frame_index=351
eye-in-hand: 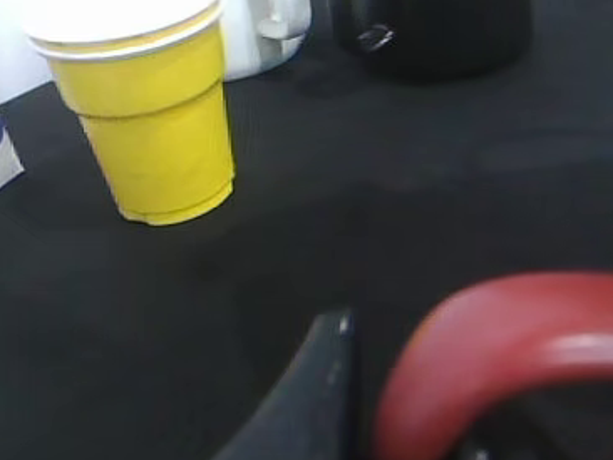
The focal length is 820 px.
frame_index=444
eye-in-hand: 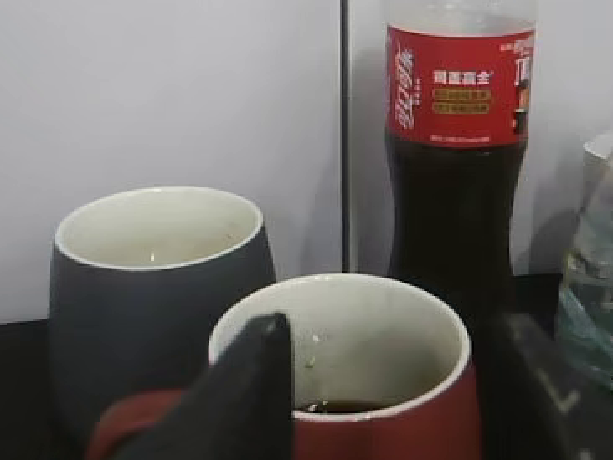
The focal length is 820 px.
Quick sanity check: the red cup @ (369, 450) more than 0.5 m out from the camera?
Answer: No
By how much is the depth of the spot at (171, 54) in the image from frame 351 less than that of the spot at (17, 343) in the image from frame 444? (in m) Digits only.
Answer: 0.127
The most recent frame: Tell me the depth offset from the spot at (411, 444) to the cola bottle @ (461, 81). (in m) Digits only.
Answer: 0.102
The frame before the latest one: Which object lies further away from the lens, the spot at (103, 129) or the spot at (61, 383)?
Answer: spot at (103, 129)
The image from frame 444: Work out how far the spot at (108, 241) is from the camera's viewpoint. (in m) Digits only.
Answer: 0.353
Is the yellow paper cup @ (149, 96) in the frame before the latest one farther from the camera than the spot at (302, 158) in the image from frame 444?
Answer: No
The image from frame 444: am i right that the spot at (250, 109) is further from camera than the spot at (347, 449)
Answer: Yes
